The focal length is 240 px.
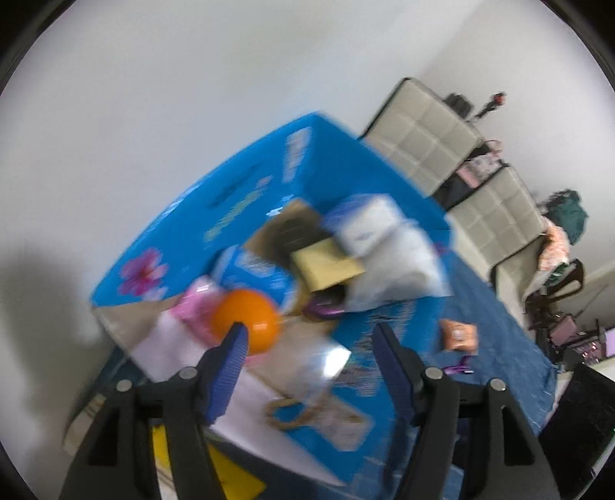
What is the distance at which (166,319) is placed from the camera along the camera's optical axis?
206mm

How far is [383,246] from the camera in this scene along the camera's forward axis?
0.834 ft

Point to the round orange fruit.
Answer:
(246, 321)

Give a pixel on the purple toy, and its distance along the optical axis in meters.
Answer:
[459,367], 0.341 meters

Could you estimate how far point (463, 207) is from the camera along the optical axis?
861 millimetres

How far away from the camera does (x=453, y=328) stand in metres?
0.35

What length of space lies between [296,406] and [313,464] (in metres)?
0.07

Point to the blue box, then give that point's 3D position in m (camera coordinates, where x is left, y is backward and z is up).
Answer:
[384,177], at (-0.109, -0.295, 0.116)

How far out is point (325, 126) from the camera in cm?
28.3

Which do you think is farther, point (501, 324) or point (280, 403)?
point (501, 324)

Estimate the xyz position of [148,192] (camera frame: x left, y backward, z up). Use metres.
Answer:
(0.119, -0.147, 0.054)

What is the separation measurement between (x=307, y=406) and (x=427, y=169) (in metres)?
0.94

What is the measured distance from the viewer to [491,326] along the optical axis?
40.0cm

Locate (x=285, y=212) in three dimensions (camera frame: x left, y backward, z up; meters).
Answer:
(0.027, -0.331, 0.071)

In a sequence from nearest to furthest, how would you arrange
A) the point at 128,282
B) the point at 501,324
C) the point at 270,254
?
the point at 128,282, the point at 270,254, the point at 501,324

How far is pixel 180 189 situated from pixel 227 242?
0.338 feet

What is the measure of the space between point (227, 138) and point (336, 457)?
0.32 metres

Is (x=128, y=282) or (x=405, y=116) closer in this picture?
(x=128, y=282)

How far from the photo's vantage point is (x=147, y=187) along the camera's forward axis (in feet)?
0.47

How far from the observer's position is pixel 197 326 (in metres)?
0.21
